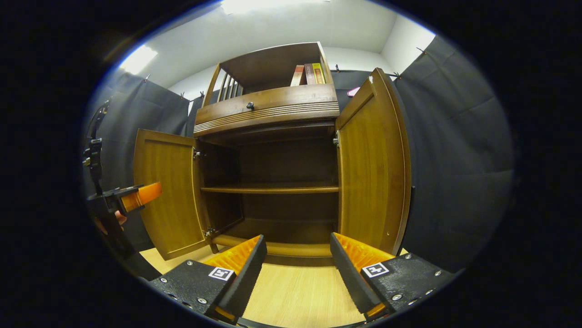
Q: Answer this for the image: the spot at pixel (x=401, y=159) closer to the camera than the spot at pixel (x=385, y=190)?
Options: Yes | No
A: Yes
Q: Answer this for the image: the spot at pixel (x=238, y=142) closer to the camera than the spot at pixel (x=250, y=153)?
Options: Yes | No
A: Yes
Q: Answer this for the image: the spot at pixel (x=274, y=117) closer to the camera than the spot at pixel (x=341, y=143)?
Options: Yes | No
A: No
Q: What distance separates the spot at pixel (x=238, y=142) from the spot at pixel (x=385, y=190)?
Options: 147 centimetres | 71 centimetres | 303 centimetres
A: 71 centimetres
Q: How far back from the lens is the spot at pixel (x=307, y=105)?
Options: 70 centimetres | 44 centimetres | 111 centimetres
A: 44 centimetres
